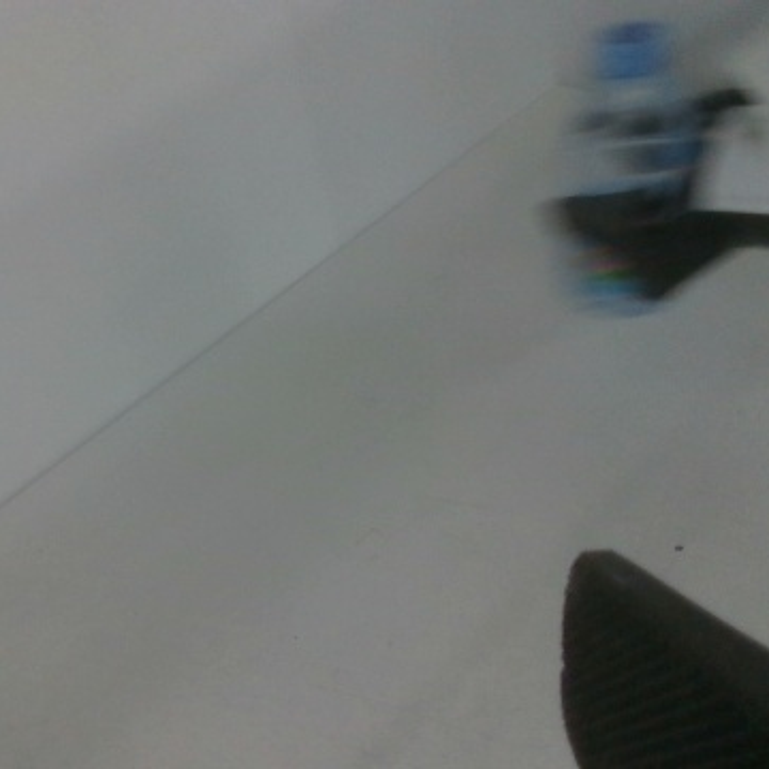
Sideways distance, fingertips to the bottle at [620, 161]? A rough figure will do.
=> 19 cm right, approximately.
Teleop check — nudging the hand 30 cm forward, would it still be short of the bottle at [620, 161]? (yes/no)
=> Yes.
